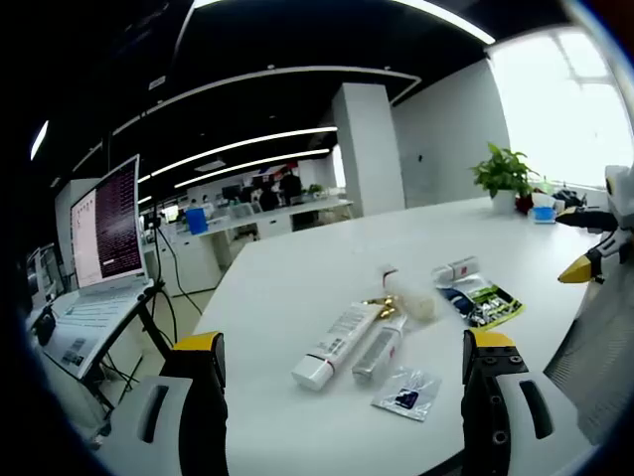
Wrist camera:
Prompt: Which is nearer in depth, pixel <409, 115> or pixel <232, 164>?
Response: pixel <409, 115>

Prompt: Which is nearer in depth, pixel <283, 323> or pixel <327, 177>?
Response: pixel <283, 323>

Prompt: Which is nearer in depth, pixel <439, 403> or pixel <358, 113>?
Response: pixel <439, 403>

